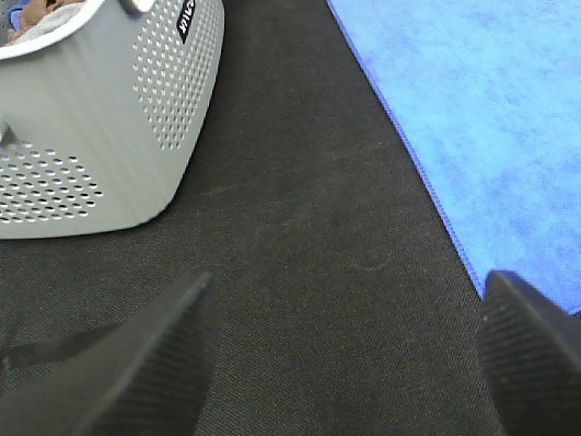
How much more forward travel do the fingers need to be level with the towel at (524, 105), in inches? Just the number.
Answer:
15.4
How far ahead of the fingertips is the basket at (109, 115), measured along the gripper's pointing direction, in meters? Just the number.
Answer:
0.248
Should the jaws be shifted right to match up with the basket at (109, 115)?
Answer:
No
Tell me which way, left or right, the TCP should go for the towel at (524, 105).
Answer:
right
